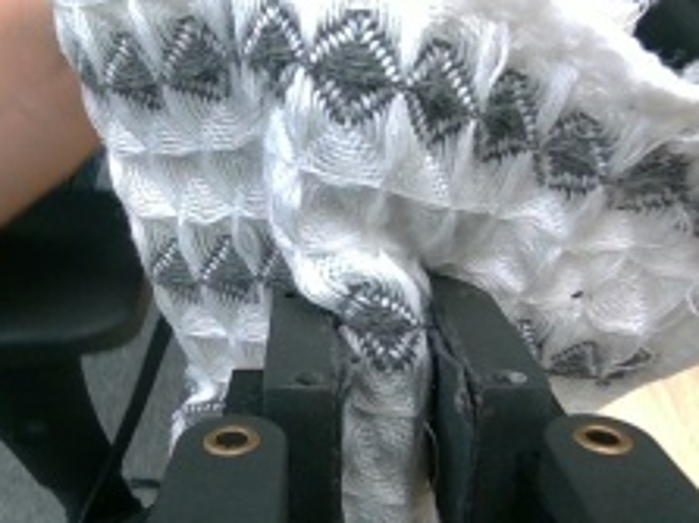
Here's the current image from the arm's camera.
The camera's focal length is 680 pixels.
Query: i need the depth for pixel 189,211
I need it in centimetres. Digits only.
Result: 9.9
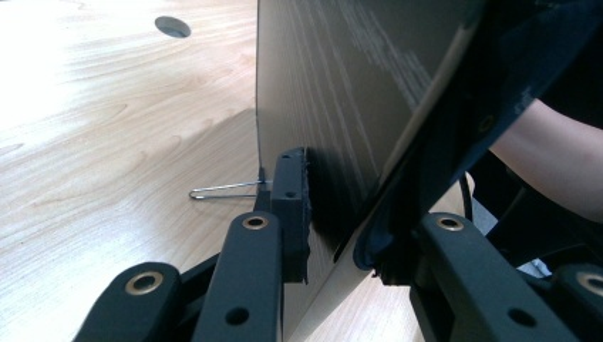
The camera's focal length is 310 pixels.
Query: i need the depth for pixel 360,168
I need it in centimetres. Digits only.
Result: 7.0
